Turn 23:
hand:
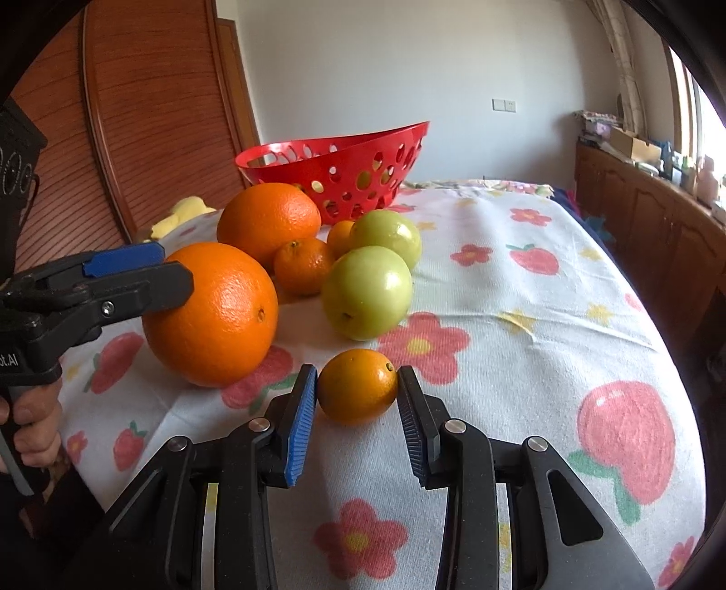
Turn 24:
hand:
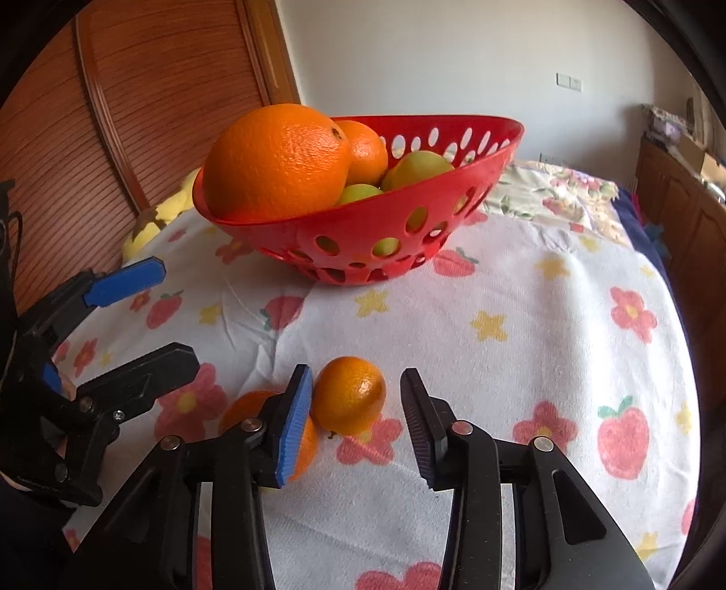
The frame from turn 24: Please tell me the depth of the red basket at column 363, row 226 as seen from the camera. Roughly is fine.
11cm
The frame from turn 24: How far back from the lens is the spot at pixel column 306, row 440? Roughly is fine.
11cm
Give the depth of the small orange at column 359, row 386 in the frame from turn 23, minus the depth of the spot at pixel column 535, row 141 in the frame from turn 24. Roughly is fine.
-121cm
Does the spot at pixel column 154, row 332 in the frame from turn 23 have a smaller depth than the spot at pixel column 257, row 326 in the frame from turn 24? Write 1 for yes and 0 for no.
1
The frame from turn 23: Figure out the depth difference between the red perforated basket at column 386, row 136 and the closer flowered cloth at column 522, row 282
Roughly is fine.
4cm
